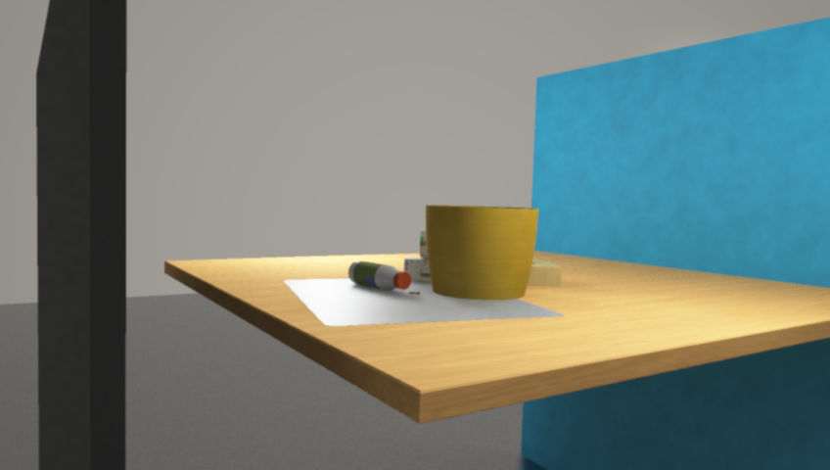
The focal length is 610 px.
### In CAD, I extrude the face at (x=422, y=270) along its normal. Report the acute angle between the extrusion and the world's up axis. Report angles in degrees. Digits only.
90

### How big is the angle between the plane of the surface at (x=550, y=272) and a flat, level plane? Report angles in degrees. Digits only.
89

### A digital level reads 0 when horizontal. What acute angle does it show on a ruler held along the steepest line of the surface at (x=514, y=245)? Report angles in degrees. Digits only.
85

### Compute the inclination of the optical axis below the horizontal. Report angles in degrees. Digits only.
4

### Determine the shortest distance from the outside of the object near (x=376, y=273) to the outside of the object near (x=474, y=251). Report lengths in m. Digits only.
0.037

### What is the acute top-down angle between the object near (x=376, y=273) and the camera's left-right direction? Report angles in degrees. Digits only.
50

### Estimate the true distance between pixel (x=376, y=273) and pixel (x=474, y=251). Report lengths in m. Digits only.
0.187

